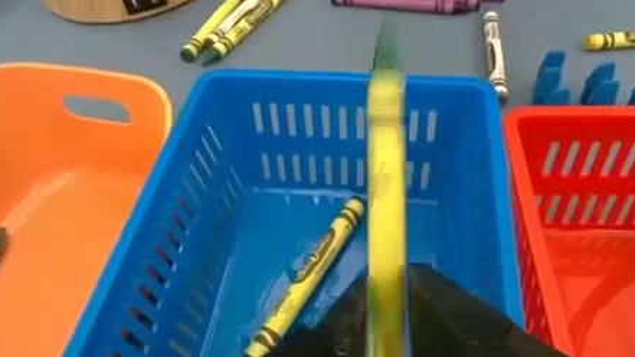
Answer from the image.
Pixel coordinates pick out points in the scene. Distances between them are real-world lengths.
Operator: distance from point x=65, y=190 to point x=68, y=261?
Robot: Straight line: 4 centimeters.
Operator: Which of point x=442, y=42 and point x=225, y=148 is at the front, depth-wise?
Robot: Should be point x=225, y=148.
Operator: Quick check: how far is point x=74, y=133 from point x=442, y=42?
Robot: ~21 centimeters
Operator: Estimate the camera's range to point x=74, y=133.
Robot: Roughly 21 centimeters.
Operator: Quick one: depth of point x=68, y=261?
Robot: Approximately 20 centimeters.
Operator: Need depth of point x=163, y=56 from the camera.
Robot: About 30 centimeters from the camera.
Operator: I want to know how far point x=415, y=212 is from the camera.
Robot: Maybe 20 centimeters.
